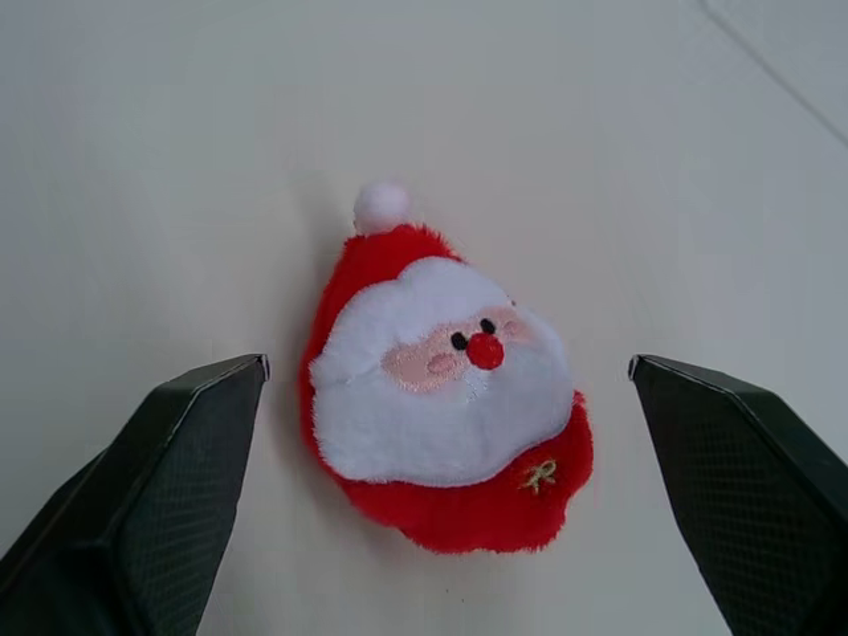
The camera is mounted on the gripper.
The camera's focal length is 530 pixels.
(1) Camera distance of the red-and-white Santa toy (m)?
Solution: 0.114 metres.
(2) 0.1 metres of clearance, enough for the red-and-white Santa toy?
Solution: Yes.
